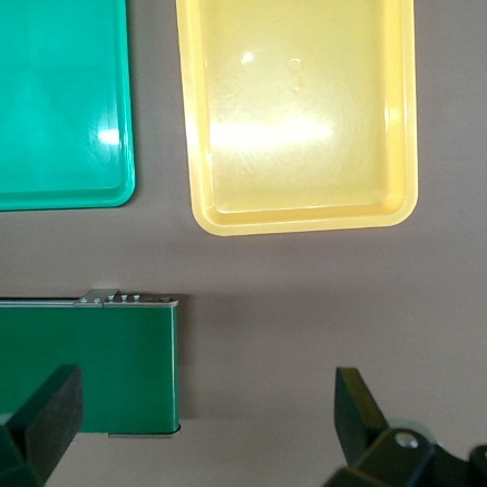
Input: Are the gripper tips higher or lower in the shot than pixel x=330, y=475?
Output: Higher.
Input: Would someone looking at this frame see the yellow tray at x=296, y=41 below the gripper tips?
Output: No.
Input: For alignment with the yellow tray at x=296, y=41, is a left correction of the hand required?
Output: No.
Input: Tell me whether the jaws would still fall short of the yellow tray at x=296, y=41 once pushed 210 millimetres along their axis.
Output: Yes.
